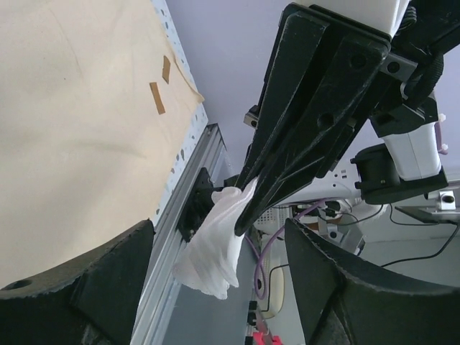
> Side of the beige cloth at column 88, row 147 with respect to the end effector: left or right?
a: left
b: right
a
> Compute the distance along the gripper's forward axis from the finger tips to the beige cloth at column 88, row 147.
a: 18 cm
b: 10 cm
a
